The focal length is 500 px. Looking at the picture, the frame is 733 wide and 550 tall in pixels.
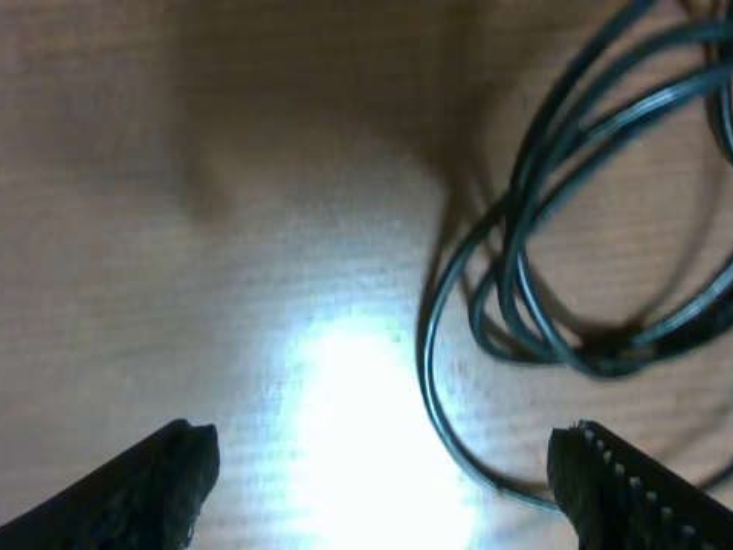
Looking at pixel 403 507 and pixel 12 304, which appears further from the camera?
pixel 403 507

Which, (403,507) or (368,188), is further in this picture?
(403,507)

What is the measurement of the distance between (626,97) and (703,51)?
27 millimetres

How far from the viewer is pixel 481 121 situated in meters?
0.14

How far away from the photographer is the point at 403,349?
0.533 feet

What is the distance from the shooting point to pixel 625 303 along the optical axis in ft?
0.54

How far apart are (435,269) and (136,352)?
0.10m

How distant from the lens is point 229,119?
0.14m

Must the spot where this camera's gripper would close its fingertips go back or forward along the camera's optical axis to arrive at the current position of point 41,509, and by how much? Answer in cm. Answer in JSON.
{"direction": "back", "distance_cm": 3.1}

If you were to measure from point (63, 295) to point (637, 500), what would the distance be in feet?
0.50

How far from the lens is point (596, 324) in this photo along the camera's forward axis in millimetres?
166

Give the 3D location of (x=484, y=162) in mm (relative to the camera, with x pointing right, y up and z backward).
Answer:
(36, 34, -149)

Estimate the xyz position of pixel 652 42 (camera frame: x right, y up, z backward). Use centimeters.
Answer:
(8.3, 6.7, -13.9)

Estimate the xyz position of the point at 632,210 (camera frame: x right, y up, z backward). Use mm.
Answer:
(86, 21, -157)

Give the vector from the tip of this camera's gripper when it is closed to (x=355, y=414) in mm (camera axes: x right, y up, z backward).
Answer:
(-7, -13, -72)

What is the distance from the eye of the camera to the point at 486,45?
0.14 meters

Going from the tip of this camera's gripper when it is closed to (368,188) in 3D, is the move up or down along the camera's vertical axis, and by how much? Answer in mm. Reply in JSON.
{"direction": "up", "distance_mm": 59}

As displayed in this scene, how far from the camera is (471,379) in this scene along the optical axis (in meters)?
0.17

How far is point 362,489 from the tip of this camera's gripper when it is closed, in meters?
0.09

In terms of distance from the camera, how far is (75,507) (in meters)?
0.06

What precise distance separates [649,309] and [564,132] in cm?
7.1

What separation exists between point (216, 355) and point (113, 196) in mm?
55

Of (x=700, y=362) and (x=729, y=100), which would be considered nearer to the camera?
(x=729, y=100)

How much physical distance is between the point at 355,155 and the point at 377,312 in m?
0.05

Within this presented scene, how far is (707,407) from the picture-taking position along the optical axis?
18.0cm
